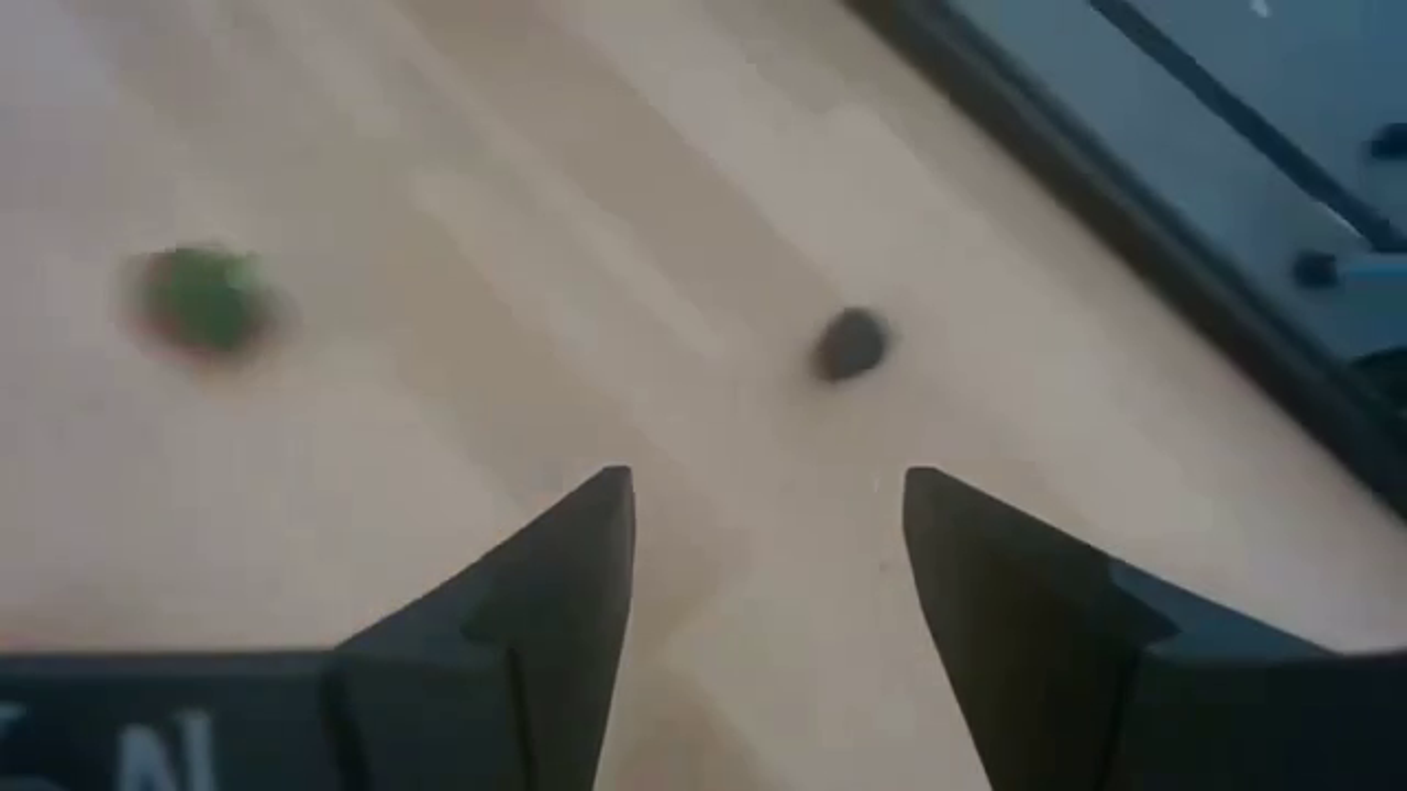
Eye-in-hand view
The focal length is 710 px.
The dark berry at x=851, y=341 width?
0.032m
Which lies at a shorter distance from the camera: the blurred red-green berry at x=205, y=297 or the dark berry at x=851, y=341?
the blurred red-green berry
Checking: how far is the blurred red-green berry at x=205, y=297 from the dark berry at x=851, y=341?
0.211m
